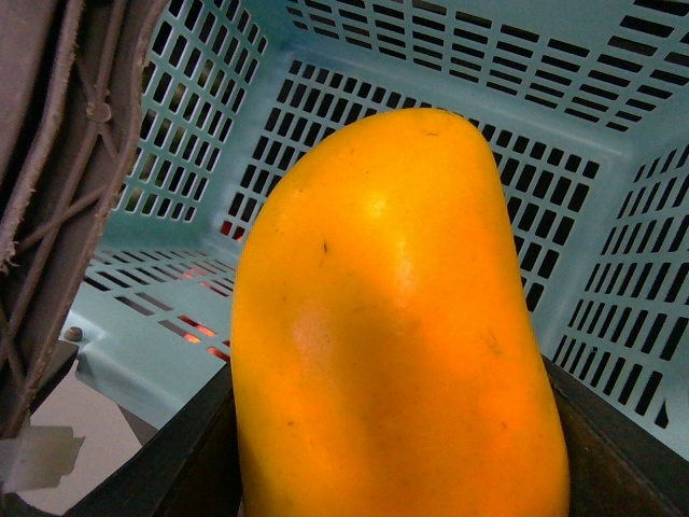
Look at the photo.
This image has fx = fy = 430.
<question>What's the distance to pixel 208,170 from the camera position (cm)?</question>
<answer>Its depth is about 37.3 centimetres.</answer>
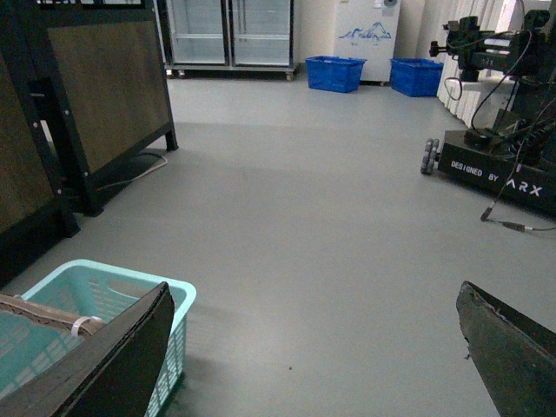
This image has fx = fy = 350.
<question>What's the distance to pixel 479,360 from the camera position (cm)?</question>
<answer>Its depth is about 8.9 centimetres.</answer>
